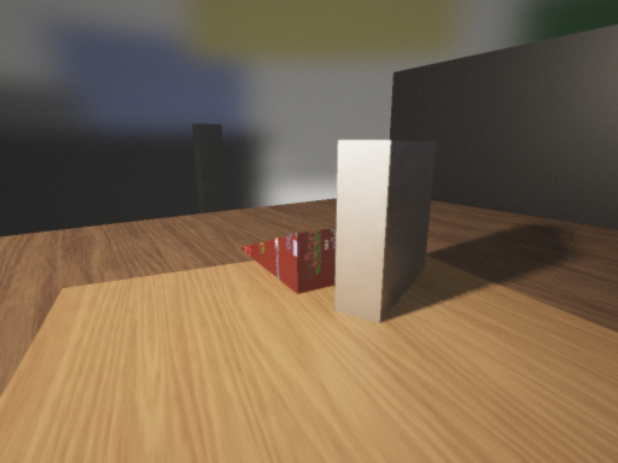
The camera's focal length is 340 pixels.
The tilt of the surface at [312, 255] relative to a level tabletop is 90 deg.
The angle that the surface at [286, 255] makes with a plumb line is 0 deg.
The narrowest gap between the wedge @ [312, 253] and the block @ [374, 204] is 2.3 cm.
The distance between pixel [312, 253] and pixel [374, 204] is 9.0 cm.
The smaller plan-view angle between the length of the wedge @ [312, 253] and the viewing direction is 30 deg.
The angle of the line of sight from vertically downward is 75 deg.
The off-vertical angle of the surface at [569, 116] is 0 deg.
